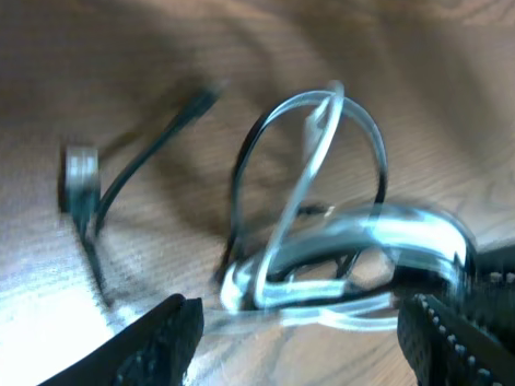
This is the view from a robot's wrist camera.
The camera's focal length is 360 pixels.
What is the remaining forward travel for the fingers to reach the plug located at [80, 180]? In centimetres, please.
7.0 cm
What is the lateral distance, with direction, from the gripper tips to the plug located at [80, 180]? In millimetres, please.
97 mm to the left
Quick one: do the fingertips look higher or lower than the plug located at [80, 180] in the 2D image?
lower
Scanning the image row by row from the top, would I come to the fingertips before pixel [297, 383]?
yes
